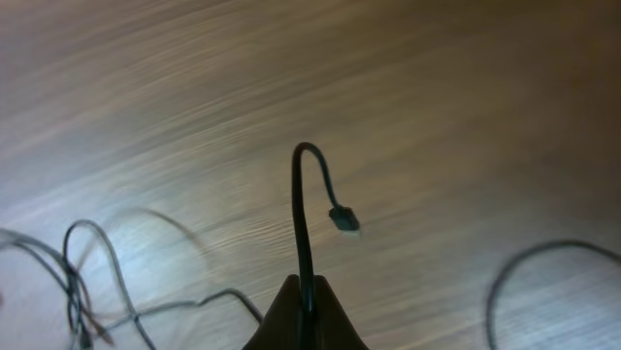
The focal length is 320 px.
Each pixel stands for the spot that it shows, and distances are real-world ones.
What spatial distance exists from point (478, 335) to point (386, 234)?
126 millimetres

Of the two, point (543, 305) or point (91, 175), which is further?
point (91, 175)

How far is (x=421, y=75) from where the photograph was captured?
315 mm

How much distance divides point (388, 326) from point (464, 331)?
7.1 centimetres

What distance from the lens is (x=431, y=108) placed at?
1.022 ft

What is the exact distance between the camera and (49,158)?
329 millimetres

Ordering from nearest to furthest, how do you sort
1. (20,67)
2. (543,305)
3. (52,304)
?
(543,305) → (52,304) → (20,67)

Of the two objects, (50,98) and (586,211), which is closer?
(586,211)

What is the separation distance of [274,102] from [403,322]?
0.814 feet

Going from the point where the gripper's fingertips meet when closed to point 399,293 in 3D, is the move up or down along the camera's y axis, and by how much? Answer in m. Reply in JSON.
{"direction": "down", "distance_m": 0.079}

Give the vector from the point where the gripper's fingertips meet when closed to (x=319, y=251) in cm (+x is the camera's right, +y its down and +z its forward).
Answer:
(1.2, 4.0, 21.2)

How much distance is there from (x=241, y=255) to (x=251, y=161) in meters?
0.093

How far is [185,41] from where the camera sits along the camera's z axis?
33.1 centimetres

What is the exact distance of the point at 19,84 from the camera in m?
0.338

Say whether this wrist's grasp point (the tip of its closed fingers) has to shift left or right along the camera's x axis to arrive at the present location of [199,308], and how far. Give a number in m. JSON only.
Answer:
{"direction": "left", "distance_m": 0.106}

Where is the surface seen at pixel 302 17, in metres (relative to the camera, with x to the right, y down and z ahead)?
(-0.005, -0.163, 0.326)

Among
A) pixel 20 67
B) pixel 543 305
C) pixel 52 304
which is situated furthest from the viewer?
pixel 20 67

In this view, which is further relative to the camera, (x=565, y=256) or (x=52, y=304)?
(x=52, y=304)

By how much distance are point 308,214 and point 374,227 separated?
0.215 feet

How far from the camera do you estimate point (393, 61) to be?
0.317 metres

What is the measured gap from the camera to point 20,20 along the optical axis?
13.52 inches

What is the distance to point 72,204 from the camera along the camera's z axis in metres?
0.324

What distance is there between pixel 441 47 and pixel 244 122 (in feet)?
0.703

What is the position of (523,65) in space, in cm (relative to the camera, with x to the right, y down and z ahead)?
(21.5, -10.8, 31.0)

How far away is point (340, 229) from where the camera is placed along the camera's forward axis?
0.307 m

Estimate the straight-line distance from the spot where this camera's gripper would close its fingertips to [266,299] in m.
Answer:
0.232

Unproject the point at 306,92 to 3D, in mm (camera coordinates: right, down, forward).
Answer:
(-1, -83, 320)
